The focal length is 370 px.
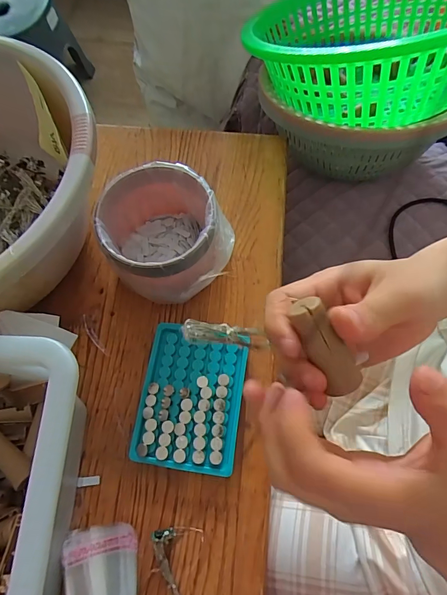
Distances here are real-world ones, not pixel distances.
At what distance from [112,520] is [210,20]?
770 millimetres

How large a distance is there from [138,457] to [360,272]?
0.845ft

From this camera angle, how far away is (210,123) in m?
0.913

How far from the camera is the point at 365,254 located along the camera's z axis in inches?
20.56

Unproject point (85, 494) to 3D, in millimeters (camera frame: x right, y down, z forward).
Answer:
(-127, 181, 338)

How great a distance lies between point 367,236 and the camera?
0.523 meters

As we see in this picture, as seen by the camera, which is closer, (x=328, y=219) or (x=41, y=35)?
(x=328, y=219)

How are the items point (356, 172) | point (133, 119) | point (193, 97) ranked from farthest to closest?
1. point (133, 119)
2. point (193, 97)
3. point (356, 172)

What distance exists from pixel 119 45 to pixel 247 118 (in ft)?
3.497

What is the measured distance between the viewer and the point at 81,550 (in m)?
0.314

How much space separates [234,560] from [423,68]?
0.495 meters

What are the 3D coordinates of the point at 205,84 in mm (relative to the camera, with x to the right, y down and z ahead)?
(-40, -463, 803)

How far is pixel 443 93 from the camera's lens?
407mm

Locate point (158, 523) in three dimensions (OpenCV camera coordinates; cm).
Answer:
(-5.8, 20.2, 33.0)

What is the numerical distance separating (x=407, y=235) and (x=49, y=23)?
1.122 meters

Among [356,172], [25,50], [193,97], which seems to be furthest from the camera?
[193,97]

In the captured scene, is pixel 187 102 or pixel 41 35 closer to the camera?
pixel 187 102

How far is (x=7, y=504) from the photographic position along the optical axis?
30.0 centimetres

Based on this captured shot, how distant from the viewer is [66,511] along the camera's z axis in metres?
0.329

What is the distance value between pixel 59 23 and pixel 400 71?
3.601 ft

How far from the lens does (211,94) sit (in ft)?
2.709

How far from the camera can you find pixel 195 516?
0.332 m

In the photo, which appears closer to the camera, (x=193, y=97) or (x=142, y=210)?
(x=142, y=210)
